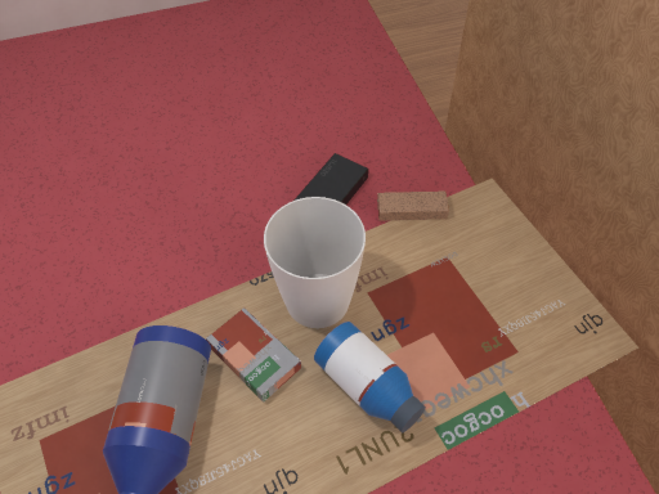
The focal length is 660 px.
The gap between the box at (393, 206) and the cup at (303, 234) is 8 centimeters.
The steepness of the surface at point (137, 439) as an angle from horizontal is 2 degrees.
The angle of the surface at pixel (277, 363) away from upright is 90 degrees.
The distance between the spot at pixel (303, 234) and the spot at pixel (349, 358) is 13 centimeters.
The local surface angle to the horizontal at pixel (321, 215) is 85 degrees.
